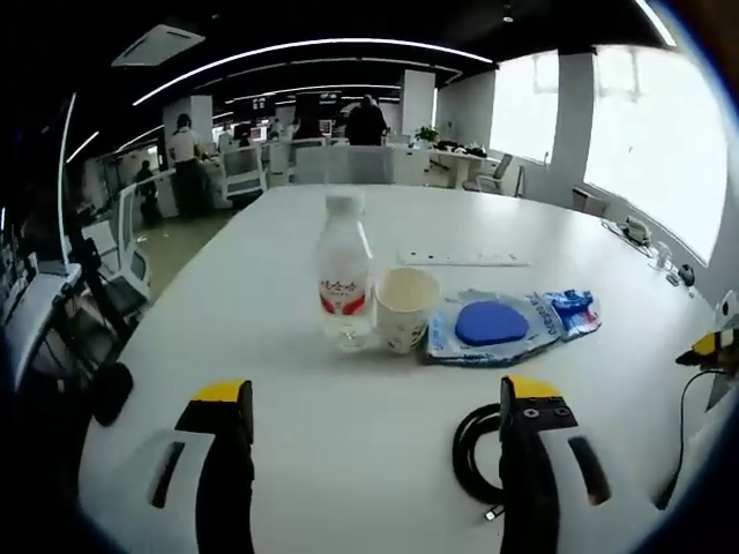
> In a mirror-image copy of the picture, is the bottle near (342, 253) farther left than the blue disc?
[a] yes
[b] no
b
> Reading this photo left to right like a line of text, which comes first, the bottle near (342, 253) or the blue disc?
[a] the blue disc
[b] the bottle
b
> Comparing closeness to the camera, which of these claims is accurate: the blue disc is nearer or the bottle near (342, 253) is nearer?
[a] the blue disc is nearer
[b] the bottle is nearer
b
